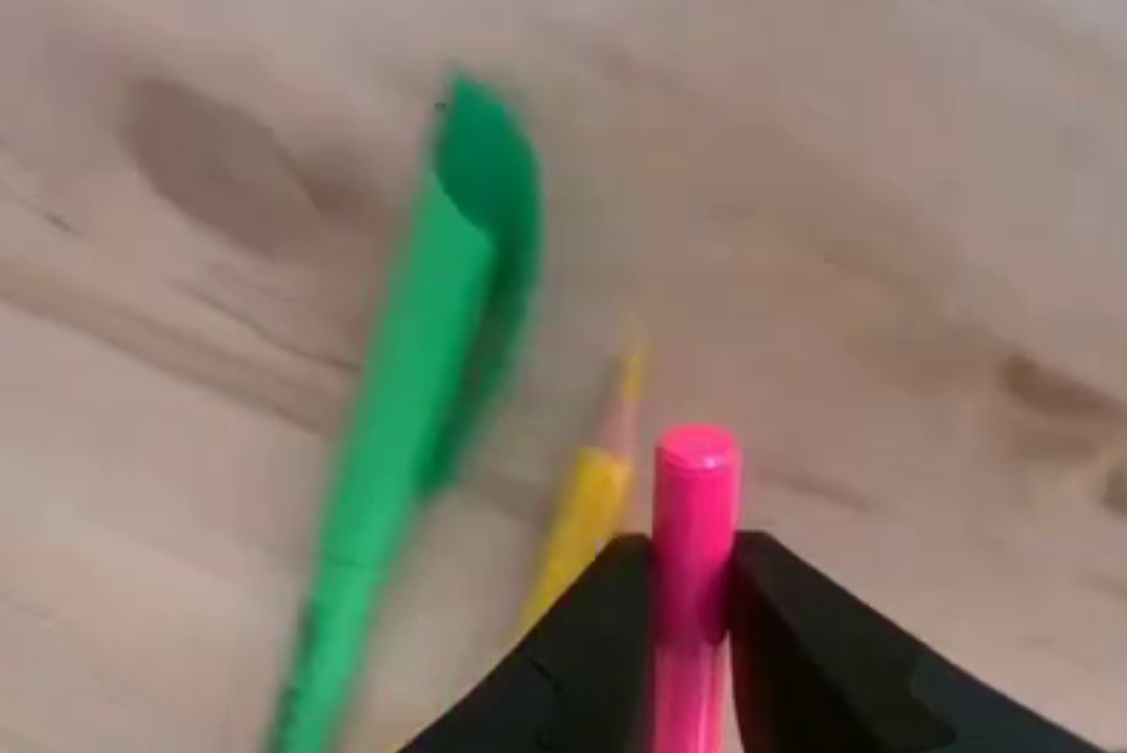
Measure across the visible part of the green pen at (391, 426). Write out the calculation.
Actual span: about 1.5 cm
Edges: (353, 415), (463, 448)
Apparent span = sqrt((463 - 353)^2 + (448 - 415)^2) = 115 px
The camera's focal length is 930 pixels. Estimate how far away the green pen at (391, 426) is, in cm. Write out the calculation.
Depth = focal length * actual span / apparent span = 930 * 1.5 / 115 = 12.1 cm
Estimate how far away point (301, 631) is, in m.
0.132
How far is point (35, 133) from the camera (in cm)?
11.6
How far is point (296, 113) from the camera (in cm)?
11.1
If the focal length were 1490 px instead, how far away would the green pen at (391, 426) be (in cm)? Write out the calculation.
Depth = focal length * actual span / apparent span = 1490 * 1.5 / 115 = 19.4 cm
